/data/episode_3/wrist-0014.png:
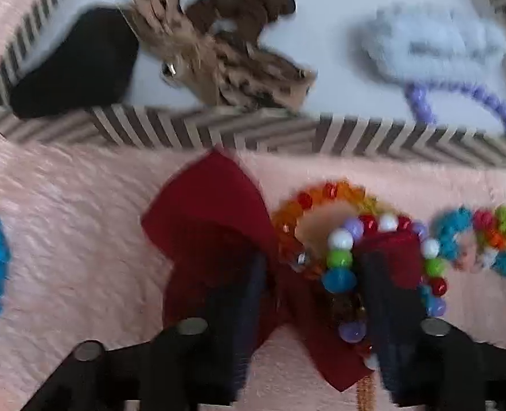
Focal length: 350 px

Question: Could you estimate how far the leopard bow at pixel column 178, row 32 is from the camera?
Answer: Approx. 17.3 cm.

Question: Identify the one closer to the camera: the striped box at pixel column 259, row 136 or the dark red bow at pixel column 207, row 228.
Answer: The dark red bow.

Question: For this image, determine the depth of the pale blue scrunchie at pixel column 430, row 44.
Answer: Approx. 15.2 cm.

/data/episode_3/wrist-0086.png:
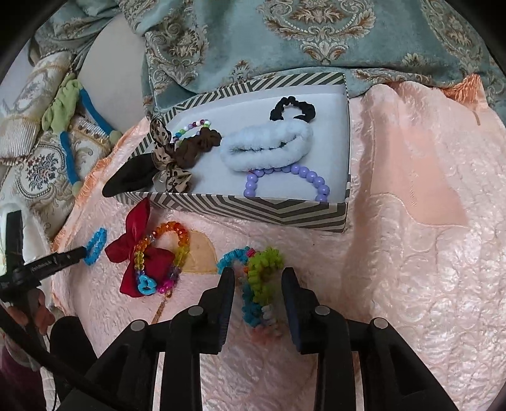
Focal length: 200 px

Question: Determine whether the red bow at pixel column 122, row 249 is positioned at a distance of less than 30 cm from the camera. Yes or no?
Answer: Yes.

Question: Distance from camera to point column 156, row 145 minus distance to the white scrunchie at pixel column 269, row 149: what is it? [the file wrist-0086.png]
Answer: Approx. 8.4 cm.

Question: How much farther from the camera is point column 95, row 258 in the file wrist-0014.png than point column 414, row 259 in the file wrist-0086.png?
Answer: 5.7 cm.

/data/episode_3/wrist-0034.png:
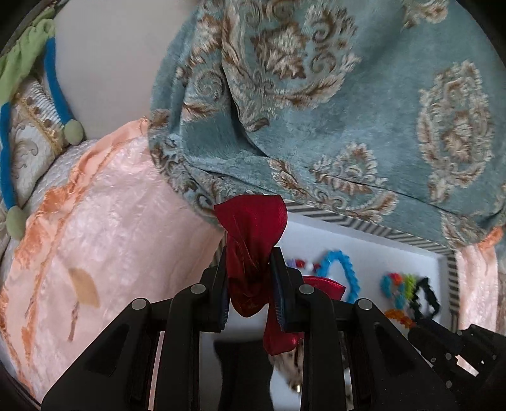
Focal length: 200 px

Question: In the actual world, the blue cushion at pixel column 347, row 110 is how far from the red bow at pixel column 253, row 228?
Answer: Approx. 19.5 cm.

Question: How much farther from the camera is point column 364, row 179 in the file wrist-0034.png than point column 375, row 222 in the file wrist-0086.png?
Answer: 12.6 cm.

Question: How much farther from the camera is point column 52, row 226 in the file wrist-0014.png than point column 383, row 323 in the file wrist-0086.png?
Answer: 9.0 cm.

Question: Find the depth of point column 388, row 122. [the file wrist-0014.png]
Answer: Approx. 13.1 cm.

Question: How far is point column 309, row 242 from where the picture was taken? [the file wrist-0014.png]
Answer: Approx. 14.8 cm.

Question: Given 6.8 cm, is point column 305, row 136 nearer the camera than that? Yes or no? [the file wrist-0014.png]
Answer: No.

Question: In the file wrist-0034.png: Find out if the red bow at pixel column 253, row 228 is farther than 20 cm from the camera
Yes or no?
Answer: No.

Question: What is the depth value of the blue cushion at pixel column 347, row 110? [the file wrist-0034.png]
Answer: Approx. 19.6 cm.

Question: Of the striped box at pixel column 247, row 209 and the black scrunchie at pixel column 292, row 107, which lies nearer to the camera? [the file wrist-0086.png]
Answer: The striped box.

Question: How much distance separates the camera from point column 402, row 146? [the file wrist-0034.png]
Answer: Approx. 19.4 cm.

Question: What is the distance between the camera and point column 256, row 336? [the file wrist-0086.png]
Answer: Approx. 10.6 cm.

